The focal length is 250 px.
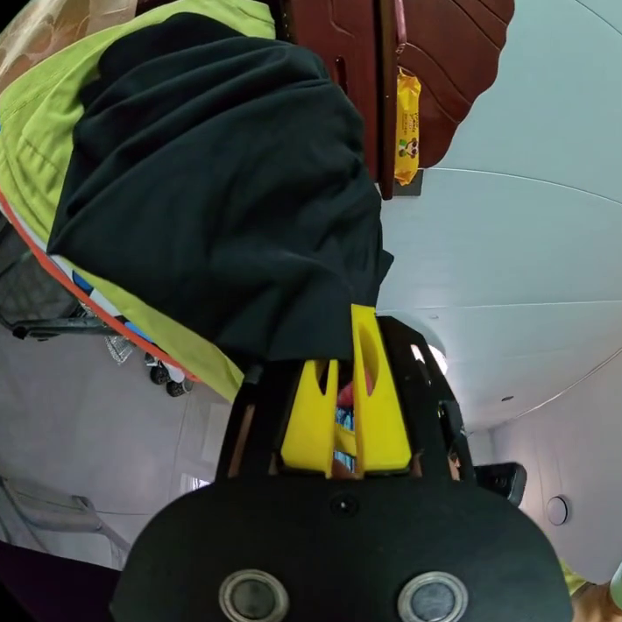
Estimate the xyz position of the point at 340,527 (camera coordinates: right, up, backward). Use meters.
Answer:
(0.004, -0.046, -0.040)

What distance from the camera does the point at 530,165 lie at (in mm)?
433

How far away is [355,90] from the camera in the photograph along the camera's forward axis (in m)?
0.290

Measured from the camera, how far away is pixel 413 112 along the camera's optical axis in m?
0.303

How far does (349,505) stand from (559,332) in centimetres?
156.2

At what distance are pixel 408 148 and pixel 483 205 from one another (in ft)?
1.301

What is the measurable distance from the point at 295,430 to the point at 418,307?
3.239ft

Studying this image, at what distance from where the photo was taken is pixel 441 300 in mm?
895

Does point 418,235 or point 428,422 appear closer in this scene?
point 428,422

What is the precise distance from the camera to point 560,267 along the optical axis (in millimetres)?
634

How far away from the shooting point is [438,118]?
38.4 centimetres

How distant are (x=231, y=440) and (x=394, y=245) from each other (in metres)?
0.793

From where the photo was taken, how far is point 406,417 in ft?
0.227

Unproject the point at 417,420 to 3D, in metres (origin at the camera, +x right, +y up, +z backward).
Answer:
(0.032, -0.034, -0.066)

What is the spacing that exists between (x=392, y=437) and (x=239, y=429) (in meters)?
0.047

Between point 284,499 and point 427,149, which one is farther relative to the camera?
point 427,149

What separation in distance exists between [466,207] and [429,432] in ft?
2.482

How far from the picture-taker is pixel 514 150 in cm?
42.2

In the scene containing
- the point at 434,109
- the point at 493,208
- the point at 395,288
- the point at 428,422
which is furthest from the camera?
the point at 395,288

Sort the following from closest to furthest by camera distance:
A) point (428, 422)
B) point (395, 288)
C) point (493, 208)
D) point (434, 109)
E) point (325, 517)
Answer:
point (325, 517) < point (428, 422) < point (434, 109) < point (493, 208) < point (395, 288)

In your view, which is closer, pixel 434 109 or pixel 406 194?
pixel 434 109

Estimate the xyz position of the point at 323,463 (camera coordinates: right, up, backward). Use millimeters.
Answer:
(2, -42, -61)

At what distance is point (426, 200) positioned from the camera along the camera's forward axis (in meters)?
0.613
